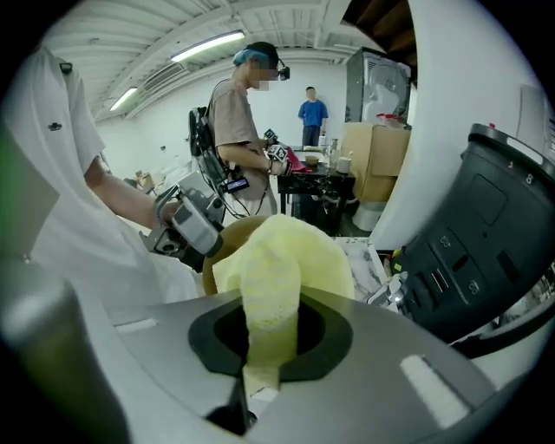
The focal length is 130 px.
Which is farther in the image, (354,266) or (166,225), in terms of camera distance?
(354,266)

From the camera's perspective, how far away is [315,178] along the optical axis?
2.563 ft

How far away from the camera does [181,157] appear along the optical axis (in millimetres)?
3041

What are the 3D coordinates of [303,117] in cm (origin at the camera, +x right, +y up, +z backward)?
(57.9, 215.8, -234.1)

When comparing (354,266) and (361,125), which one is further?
(361,125)

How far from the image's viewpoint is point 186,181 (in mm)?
171

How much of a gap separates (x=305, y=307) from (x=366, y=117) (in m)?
1.573

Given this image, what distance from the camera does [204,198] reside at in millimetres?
196

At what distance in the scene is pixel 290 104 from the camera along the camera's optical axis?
2348mm

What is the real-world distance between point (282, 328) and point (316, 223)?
1.221m

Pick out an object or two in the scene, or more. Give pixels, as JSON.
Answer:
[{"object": "cloth", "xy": [282, 261]}]

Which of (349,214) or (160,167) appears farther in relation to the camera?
(160,167)

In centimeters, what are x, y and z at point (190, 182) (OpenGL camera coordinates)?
(-13.4, 5.6, -17.8)

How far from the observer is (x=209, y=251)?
114 mm

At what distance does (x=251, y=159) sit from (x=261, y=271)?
22.85 inches

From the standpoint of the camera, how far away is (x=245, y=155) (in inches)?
21.54

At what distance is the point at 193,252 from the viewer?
19.5 centimetres

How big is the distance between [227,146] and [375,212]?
122.6cm
